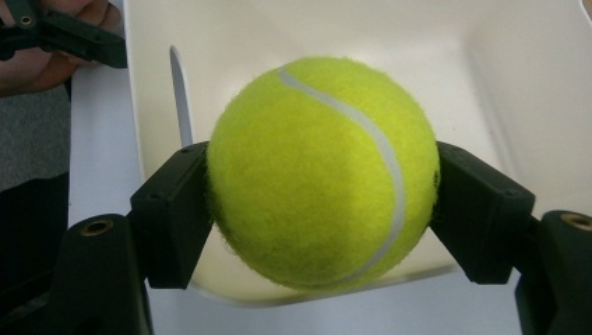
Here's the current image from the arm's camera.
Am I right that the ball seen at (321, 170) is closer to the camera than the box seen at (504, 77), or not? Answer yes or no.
yes
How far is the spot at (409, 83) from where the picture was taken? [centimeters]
26.9 centimeters.
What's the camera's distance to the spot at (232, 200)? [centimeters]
Maybe 7.7 centimeters.
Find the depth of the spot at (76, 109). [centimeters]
Somewhere near 27.3 centimeters.
